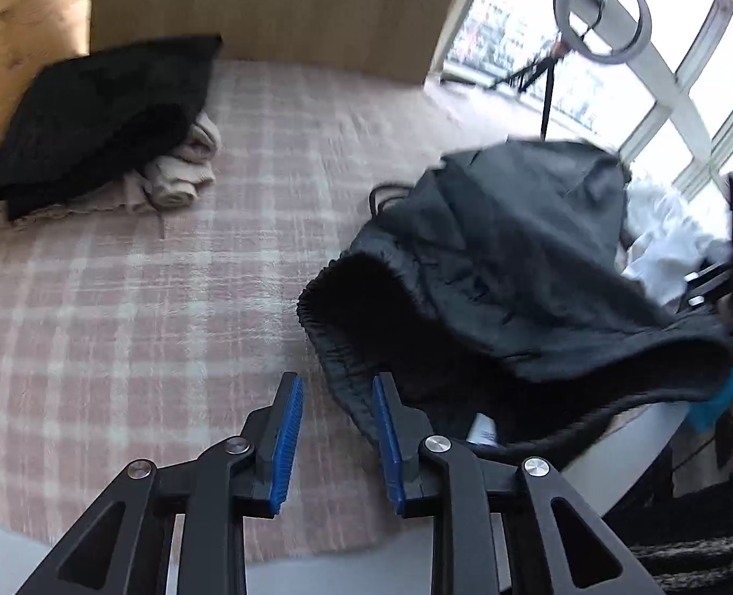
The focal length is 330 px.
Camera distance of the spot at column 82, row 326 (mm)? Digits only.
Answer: 149
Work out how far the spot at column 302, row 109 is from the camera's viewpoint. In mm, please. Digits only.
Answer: 333
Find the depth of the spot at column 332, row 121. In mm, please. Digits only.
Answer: 341
